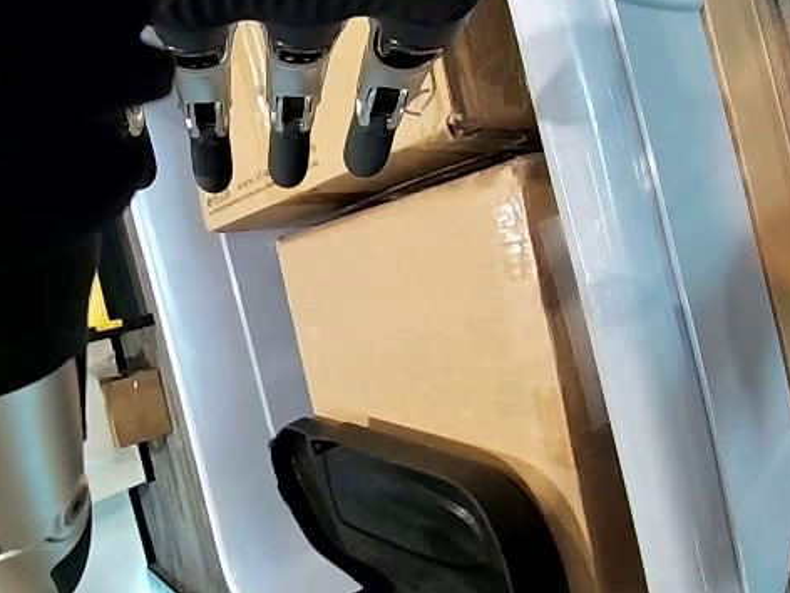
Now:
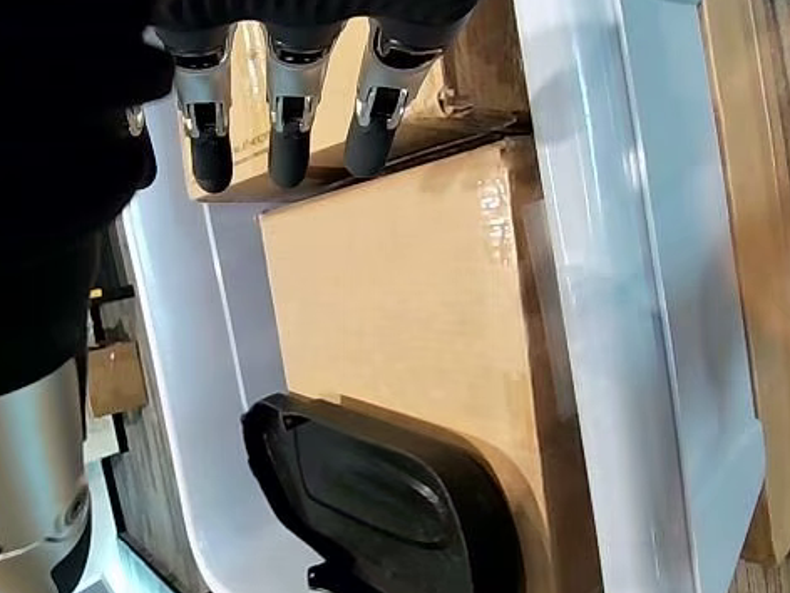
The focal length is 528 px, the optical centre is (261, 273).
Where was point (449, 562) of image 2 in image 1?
[490, 584]
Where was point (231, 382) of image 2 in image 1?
[257, 408]
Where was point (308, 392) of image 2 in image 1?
[335, 416]
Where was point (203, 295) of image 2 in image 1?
[225, 323]
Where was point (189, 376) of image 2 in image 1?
[216, 404]
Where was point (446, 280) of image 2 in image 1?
[467, 298]
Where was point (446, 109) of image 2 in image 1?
[455, 133]
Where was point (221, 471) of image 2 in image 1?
[252, 499]
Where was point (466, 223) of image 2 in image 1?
[483, 241]
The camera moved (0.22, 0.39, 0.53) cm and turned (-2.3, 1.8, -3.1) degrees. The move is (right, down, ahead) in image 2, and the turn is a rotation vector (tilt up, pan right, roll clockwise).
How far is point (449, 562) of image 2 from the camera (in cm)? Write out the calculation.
Match in image 1: (490, 584)
Lens distortion: small
With the camera's turn undone = (490, 584) rotated by (2.3, -1.8, 3.1) degrees = (450, 563)
Disparity in x = 450 − 449 = 1 px, too small to triangulate
Depth by eye ≈ 30.1 cm
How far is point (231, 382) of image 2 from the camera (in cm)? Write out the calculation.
Match in image 1: (257, 408)
Lens distortion: small
With the camera's turn undone = (257, 408) rotated by (2.3, -1.8, 3.1) degrees = (234, 385)
Disparity in x = 234 − 231 = 3 px, too small to triangulate
Depth by eye ≈ 48.7 cm
